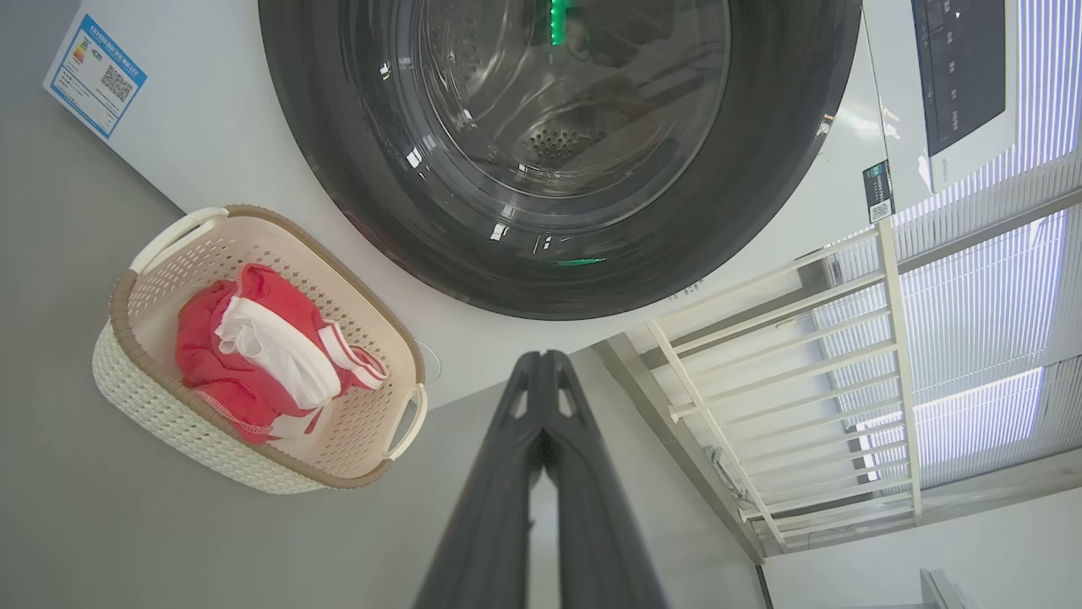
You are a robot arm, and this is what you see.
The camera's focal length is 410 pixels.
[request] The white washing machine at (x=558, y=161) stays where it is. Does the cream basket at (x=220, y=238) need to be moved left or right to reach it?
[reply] right
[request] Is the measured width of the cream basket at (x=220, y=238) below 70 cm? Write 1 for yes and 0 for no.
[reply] 1
